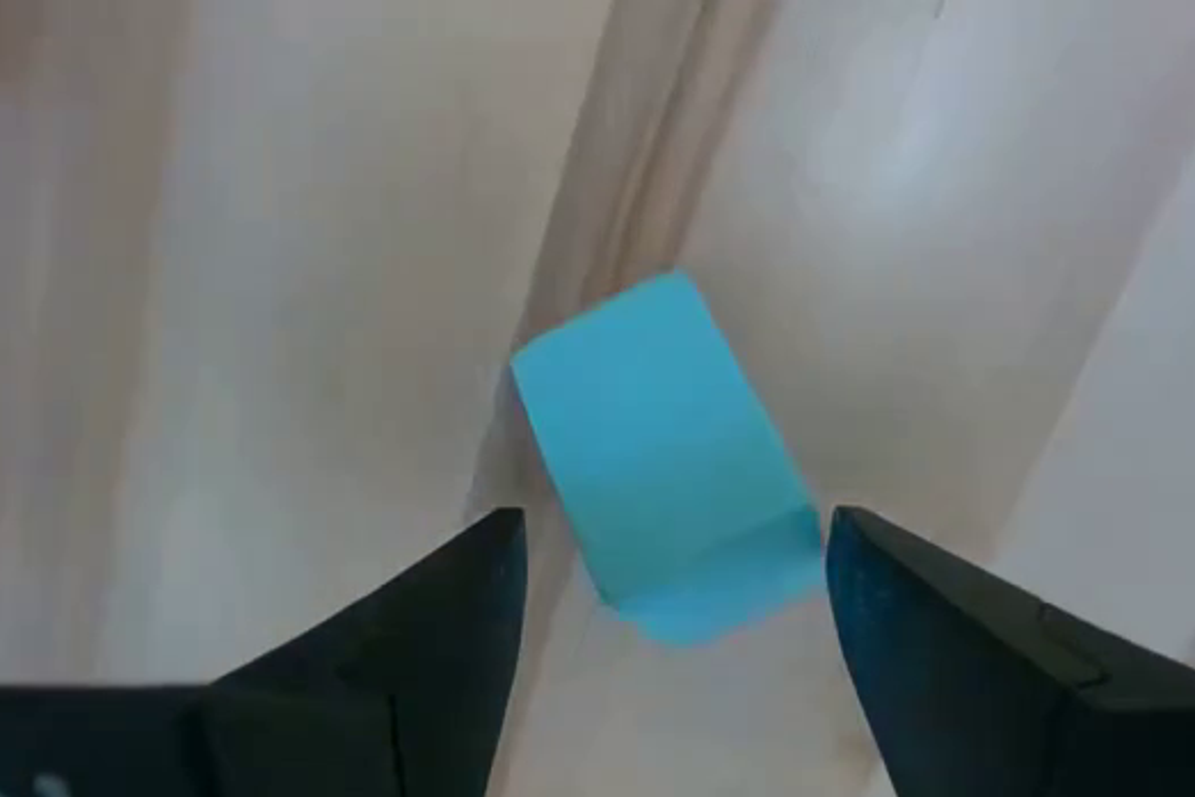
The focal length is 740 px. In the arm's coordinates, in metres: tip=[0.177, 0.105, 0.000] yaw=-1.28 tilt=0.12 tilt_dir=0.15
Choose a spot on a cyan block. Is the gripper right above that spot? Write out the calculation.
Cyan block: pixel (666, 485)
Where the gripper would land: (681, 540)
Offset right in the image ≈ -0.003 m
Offset up in the image ≈ 0.011 m
Image right, in the arm's axes = (cos(yaw), sin(yaw)) = (cos(-1.28), sin(-1.28)) = (0.287, -0.958)
Image up, in the arm's axes = (-sin(yaw), cos(yaw)) = (0.958, 0.287)
Move = offset right × image right + offset up × image up = -0.003 × (0.287, -0.958) + 0.011 × (0.958, 0.287) = (0.010, 0.006) m
New position = tip + move = (0.177, 0.105) + (0.010, 0.006) = (0.187, 0.111) m
Distance to move = √(0.010² + 0.006²) = 0.012 m
Lined up (within 0.02 m)? 0.012 < 0.02, so yes
